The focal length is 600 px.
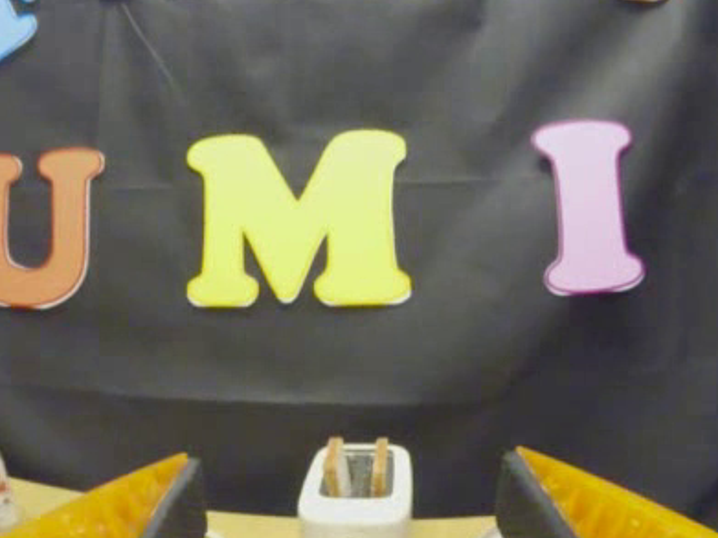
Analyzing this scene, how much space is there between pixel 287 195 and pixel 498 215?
345 millimetres

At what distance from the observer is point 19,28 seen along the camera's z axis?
86.5cm

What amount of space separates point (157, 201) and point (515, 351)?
64.6 cm

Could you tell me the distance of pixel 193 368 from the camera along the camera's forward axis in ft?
3.04

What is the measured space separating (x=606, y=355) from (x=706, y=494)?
0.41m

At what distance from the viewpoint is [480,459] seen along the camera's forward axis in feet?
3.03

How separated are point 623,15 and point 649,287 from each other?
57.3cm

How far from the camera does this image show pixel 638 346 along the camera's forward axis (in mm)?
913

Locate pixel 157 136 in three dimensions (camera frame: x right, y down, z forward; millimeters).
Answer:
(-337, -248, 921)

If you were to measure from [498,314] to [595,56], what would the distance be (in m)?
0.55

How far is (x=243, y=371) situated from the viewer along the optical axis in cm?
92.9

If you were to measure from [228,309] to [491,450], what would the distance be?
19.97 inches

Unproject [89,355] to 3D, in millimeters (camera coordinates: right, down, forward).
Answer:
(-455, 171, 917)

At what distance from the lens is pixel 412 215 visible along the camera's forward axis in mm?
944

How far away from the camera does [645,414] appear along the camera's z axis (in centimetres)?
91.2

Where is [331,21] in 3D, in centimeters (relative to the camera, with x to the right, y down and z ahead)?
(-4.5, -48.5, 93.8)

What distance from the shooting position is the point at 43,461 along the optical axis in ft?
2.98

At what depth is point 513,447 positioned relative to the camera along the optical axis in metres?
0.92
